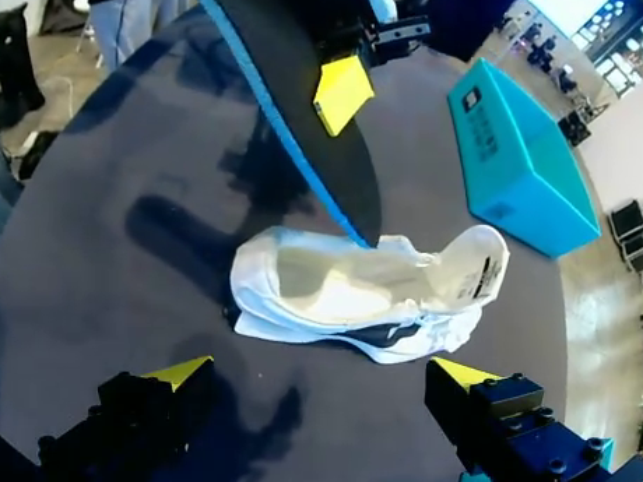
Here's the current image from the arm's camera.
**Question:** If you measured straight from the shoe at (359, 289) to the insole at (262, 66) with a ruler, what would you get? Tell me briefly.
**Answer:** A string stretched from the shoe at (359, 289) to the insole at (262, 66) would measure 9.7 inches.

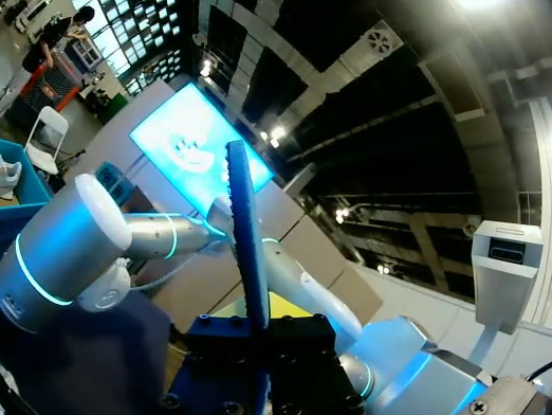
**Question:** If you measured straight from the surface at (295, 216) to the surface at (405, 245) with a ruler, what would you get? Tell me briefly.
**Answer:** A string stretched from the surface at (295, 216) to the surface at (405, 245) would measure 233.4 inches.

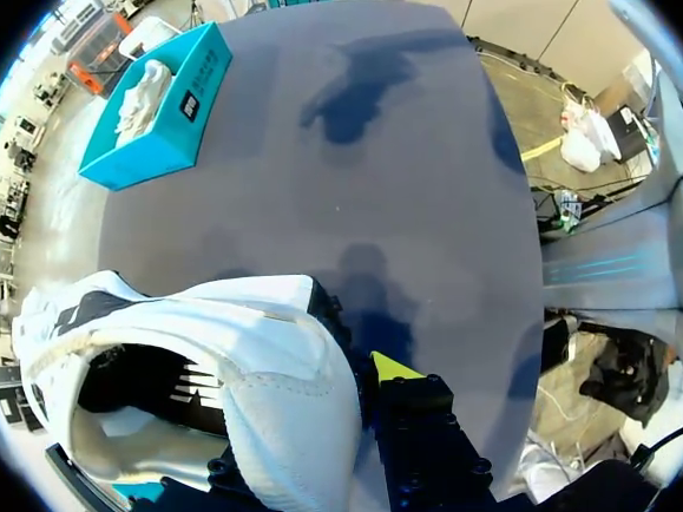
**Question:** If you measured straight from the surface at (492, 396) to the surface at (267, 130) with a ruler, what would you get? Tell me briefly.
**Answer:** A string stretched from the surface at (492, 396) to the surface at (267, 130) would measure 24.5 inches.

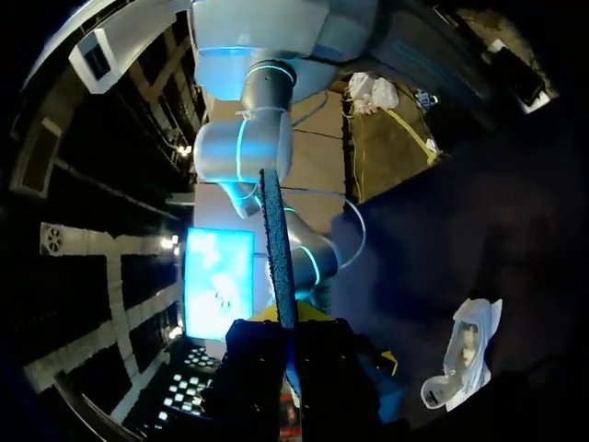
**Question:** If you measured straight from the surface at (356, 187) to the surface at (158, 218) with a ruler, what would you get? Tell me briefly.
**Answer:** A string stretched from the surface at (356, 187) to the surface at (158, 218) would measure 240.9 inches.

